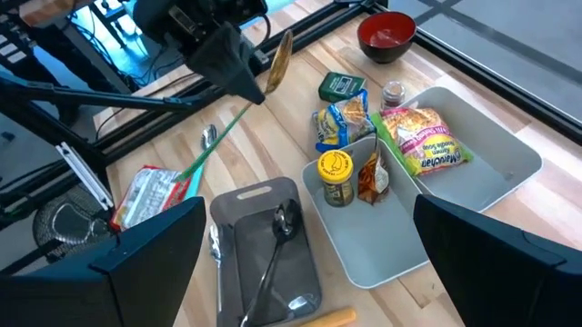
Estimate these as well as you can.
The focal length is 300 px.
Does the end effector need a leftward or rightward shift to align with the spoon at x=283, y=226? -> left
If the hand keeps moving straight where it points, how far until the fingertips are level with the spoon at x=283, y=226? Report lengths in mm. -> 311 millimetres
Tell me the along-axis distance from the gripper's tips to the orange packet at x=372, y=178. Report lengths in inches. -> 12 inches
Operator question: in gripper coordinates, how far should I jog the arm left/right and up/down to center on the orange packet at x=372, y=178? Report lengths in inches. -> right by 4 inches; down by 5 inches
